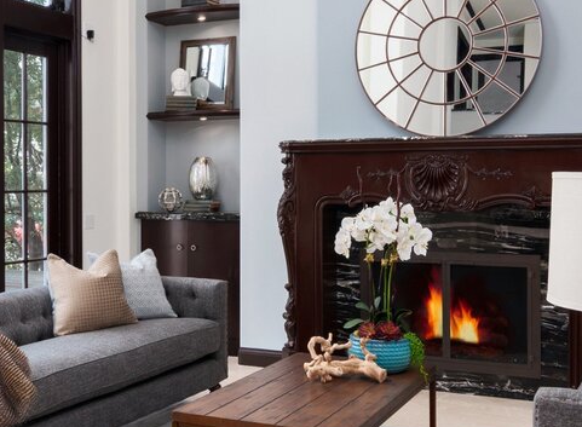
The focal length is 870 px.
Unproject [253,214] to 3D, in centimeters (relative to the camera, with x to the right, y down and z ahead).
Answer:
(-24, 1, 551)

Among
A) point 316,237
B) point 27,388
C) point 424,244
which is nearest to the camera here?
point 27,388

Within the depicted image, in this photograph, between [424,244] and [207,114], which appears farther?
[207,114]

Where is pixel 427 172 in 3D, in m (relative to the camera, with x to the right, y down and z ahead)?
(0.75, -0.23, 4.82)

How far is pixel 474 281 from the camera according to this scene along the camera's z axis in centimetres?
501

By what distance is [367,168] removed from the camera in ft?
16.3

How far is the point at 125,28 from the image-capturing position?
238 inches

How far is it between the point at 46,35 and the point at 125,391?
2.70m

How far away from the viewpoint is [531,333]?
4.81m

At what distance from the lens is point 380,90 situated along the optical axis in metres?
5.05

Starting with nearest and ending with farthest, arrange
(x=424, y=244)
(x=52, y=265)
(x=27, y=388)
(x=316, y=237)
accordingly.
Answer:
(x=27, y=388)
(x=424, y=244)
(x=52, y=265)
(x=316, y=237)

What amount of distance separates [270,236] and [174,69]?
159 centimetres

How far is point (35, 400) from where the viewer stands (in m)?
3.07

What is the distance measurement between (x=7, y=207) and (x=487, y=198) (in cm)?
282

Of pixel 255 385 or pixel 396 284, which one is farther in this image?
pixel 396 284

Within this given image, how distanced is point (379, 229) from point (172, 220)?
273 cm

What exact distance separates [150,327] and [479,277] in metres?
1.95

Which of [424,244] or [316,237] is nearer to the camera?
[424,244]

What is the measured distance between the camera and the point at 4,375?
2878 millimetres

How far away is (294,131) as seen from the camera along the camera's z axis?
5371 millimetres

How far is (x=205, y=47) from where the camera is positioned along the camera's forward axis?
242 inches

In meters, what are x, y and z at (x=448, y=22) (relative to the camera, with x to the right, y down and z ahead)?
(0.89, -1.08, 4.89)

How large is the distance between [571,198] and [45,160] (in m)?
4.38
